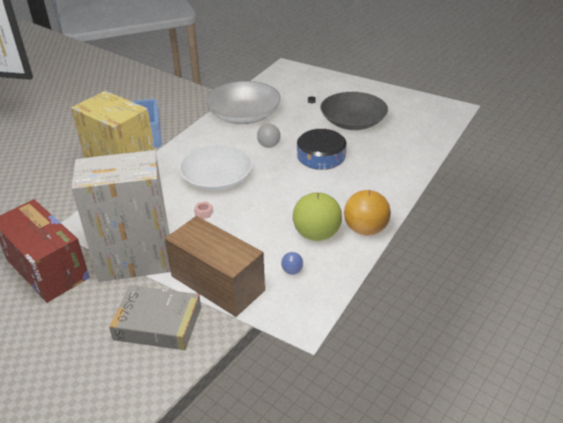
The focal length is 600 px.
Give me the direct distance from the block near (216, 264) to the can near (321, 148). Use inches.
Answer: 13.6 inches
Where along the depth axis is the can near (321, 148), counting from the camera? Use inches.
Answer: 39.1 inches
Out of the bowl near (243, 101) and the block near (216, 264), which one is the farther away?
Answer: The bowl
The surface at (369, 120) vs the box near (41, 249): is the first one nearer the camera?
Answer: No
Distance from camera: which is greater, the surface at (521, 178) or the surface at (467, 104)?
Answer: The surface at (521, 178)
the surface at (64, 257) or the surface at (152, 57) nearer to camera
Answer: The surface at (64, 257)
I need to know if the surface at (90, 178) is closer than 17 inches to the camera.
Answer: No
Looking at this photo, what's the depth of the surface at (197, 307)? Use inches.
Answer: 29.6 inches
